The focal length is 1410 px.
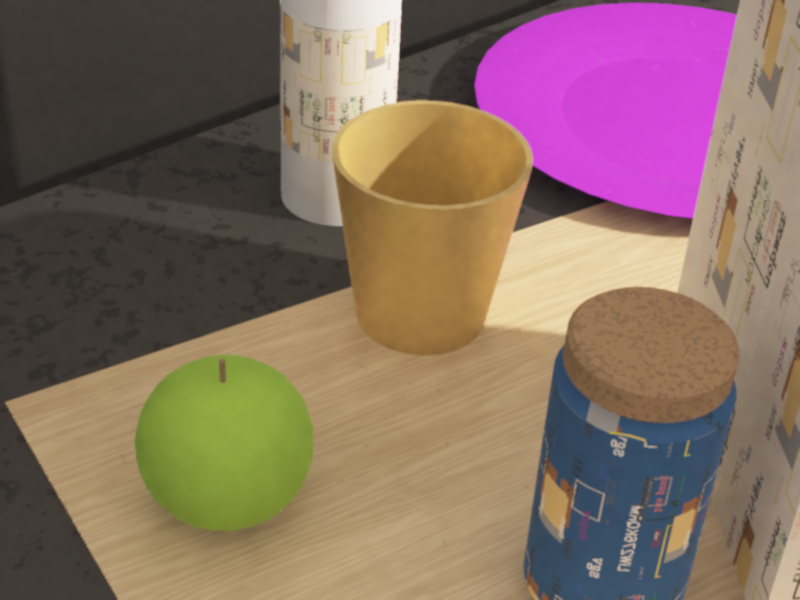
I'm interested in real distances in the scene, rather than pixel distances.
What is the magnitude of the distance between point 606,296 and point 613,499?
71mm

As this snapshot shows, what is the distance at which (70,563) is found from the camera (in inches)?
22.05

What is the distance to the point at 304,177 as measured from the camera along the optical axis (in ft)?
2.42

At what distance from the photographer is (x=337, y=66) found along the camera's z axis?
691 mm

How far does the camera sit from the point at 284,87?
718 millimetres

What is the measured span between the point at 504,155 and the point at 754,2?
155mm

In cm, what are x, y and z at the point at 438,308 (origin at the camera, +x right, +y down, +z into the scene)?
(1.8, 0.4, 64.5)

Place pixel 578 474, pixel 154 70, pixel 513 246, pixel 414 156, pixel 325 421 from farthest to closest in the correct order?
pixel 154 70, pixel 513 246, pixel 414 156, pixel 325 421, pixel 578 474

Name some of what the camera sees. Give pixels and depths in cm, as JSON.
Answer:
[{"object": "jar", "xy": [630, 447], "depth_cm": 47.4}]

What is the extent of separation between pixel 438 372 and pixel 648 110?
0.28m

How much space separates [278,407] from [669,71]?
0.45 m

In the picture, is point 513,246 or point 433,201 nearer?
point 433,201

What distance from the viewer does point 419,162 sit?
26.90 inches

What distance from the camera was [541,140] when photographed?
0.80 m

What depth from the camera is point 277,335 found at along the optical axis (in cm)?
67.5

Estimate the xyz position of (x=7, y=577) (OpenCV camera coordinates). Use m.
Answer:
(-0.154, 0.109, 0.553)

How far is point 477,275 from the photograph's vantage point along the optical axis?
639mm

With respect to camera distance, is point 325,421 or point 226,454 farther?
point 325,421
